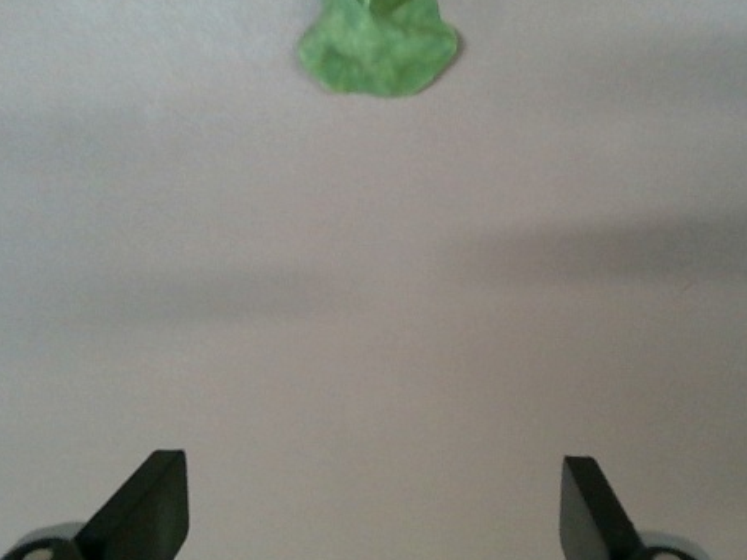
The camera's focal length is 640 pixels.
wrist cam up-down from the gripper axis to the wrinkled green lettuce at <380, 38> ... up by 0.147 meters
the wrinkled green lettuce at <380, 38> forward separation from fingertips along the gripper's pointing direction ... 0.144 meters
